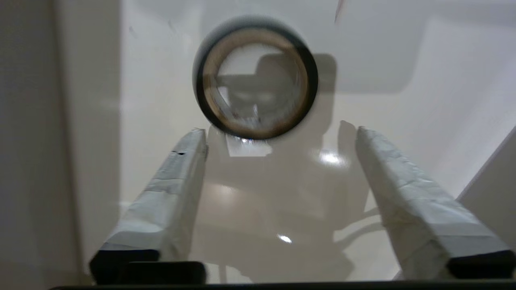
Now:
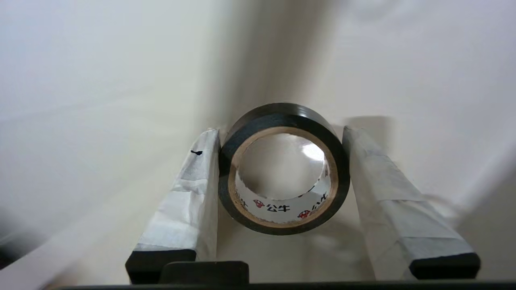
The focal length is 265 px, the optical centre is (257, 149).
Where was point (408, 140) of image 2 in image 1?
[325, 185]
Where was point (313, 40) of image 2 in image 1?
[111, 31]
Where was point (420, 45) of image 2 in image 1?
[319, 25]
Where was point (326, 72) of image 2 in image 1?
[161, 92]
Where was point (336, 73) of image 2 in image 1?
[179, 93]
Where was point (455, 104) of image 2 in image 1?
[388, 123]
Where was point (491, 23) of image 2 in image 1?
out of view
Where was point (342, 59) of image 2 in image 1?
[183, 65]
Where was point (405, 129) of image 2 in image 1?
[318, 170]
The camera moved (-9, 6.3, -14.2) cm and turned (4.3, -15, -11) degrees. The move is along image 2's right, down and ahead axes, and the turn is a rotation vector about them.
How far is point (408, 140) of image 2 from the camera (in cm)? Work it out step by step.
Match in image 1: (325, 185)
Lens distortion: small
Without the rotation = (325, 185) rotated by (-4.3, 15, 11) degrees = (396, 232)
Shift in y = 232 − 140 = 92 px
Pixels from centre = 232 − 149 = 83 px
Depth = (focal length × move down − pixels from centre × move ahead) ÷ shift = (265 × 6.3 − 83 × (-14.2)) ÷ 92 = (1669.5 − (-1178.6)) ÷ 92 = 2848.1 ÷ 92 = 31.0 cm
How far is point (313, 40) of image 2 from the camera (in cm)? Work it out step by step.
Match in image 1: (111, 31)
Lens distortion: small
Without the rotation = (111, 31) rotated by (-4.3, 15, 11) degrees = (214, 47)
Shift in x = 214 − 313 = -99 px
Pixels from centre = 214 − 257 = -43 px
Depth = (focal length × move right − pixels from centre × move ahead) ÷ shift = (265 × (-9) − (-43) × (-14.2)) ÷ (-99) = (-2385 − 610.6) ÷ (-99) = -2995.6 ÷ (-99) = 30.3 cm
